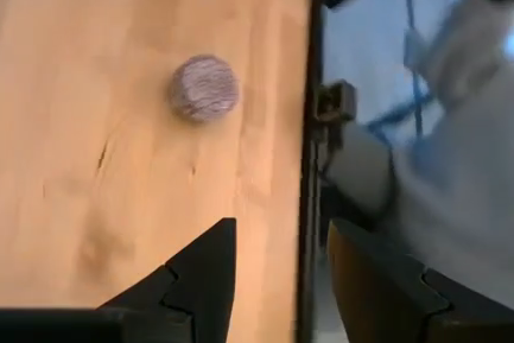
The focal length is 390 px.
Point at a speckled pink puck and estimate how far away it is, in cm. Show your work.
Position in the image: (203, 84)
Edge pixels: (176, 110), (230, 69)
Size in the image = √((230 - 176)² + (110 - 69)²) = 68 px
True size ≈ 6.8 cm
Distance = focal length × true size / size in the image = 390 × 6.8 / 68 = 39.0 cm
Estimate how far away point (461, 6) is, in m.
0.695
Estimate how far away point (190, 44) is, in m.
0.415
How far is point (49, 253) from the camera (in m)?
0.293
